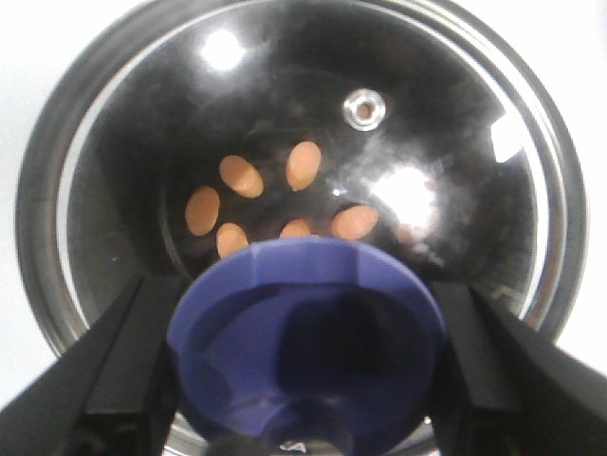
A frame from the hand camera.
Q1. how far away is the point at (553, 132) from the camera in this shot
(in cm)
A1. 22.5 cm.

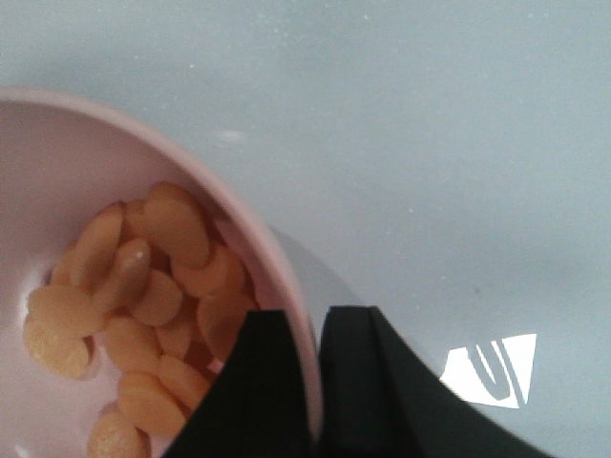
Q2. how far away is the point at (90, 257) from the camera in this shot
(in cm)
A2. 14.0 cm.

